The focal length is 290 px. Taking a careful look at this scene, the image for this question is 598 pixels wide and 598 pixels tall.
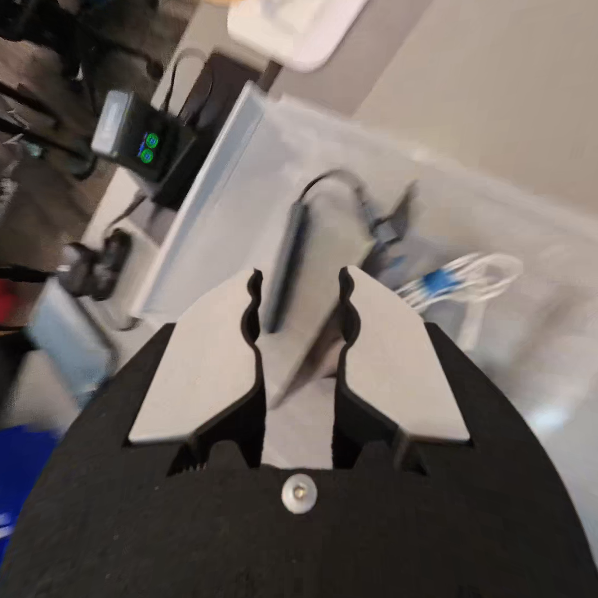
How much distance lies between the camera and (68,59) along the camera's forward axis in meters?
1.525

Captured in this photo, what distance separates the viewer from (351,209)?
28.3 centimetres

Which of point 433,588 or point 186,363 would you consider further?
point 186,363

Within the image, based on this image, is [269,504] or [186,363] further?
[186,363]

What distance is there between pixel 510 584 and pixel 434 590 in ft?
0.035

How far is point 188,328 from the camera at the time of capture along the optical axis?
0.299ft

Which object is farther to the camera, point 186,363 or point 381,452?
point 186,363

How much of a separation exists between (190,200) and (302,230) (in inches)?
4.31

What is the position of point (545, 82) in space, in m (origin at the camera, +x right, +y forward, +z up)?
(0.196, 0.222, 0.172)

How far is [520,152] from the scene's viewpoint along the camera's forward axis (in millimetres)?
227

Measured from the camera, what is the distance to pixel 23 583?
4.5 centimetres

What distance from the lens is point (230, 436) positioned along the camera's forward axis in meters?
0.069

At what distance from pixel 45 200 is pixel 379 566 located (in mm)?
2388

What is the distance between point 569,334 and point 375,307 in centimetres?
20.7

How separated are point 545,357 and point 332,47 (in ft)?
1.151

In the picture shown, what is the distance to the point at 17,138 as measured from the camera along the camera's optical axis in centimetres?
188.2

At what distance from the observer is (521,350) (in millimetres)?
222

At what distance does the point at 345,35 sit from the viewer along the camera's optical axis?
0.294 m

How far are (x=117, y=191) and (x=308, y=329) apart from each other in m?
0.364

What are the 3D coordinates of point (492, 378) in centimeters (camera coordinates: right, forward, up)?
(15.5, 23.0, -6.3)

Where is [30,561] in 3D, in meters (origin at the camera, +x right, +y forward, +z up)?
(-0.041, 0.047, -0.041)
